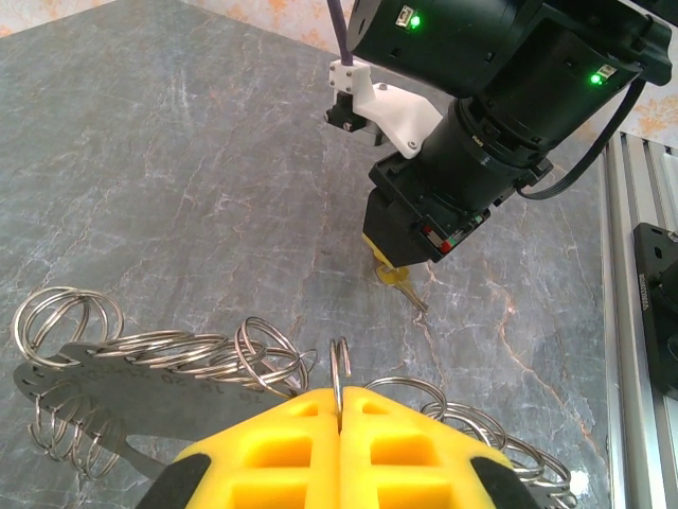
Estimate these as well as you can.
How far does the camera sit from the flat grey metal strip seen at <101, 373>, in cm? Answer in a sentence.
Looking through the camera, the flat grey metal strip seen at <101, 373> is about 14.0 cm away.
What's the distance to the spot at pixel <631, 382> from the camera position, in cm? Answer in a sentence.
Measured from the camera, the spot at pixel <631, 382> is 30.5 cm away.
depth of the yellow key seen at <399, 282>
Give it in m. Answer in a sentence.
Along the camera's viewing axis, the yellow key seen at <399, 282> is 0.317 m out.
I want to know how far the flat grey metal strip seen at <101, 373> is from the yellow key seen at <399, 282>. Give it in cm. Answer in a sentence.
As the crow flies, the flat grey metal strip seen at <101, 373> to the yellow key seen at <399, 282> is 22.0 cm.
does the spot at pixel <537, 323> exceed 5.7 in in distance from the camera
Yes
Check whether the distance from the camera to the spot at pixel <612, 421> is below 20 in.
Yes
